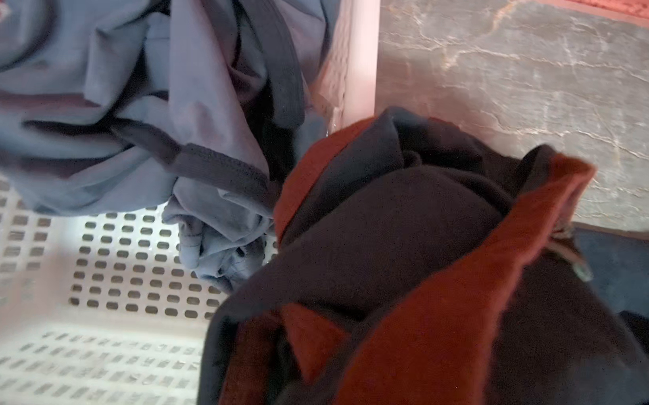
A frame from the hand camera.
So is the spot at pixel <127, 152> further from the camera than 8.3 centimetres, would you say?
Yes.
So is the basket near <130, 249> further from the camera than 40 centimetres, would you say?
No.
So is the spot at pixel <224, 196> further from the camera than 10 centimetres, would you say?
Yes.
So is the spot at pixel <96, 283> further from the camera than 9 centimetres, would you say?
Yes.
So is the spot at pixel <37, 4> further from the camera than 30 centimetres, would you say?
No.
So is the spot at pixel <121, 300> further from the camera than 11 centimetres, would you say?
Yes.
